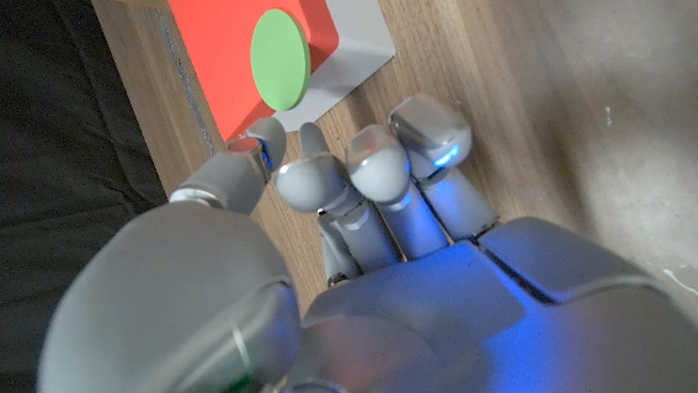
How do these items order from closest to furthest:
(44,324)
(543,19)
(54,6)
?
(543,19) < (44,324) < (54,6)

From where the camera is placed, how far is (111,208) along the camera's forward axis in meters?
0.533

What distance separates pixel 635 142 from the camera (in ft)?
0.404

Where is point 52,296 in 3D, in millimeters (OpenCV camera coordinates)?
(-491, 152, 466)

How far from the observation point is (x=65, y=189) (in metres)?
0.498

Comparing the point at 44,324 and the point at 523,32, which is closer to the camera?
the point at 523,32

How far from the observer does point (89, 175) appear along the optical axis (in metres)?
0.522

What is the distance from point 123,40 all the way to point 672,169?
734mm

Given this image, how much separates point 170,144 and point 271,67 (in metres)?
0.442

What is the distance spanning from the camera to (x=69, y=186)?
50.2 centimetres

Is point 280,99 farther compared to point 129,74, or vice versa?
point 129,74

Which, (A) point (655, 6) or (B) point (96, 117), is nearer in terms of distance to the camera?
(A) point (655, 6)

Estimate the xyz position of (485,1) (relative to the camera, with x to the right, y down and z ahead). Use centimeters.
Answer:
(7.5, -9.8, 14.8)

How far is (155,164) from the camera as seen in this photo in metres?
0.573

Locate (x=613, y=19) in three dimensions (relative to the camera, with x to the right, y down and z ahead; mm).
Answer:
(118, -72, 119)

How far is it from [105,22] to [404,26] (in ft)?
2.223

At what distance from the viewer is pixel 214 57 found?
18.9 centimetres

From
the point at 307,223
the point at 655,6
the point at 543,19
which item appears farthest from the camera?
the point at 307,223

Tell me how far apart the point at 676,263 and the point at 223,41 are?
0.268 m

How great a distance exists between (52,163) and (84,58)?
0.203 m

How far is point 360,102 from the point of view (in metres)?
0.216

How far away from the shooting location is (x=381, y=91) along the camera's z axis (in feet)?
0.661

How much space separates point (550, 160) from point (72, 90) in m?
0.755
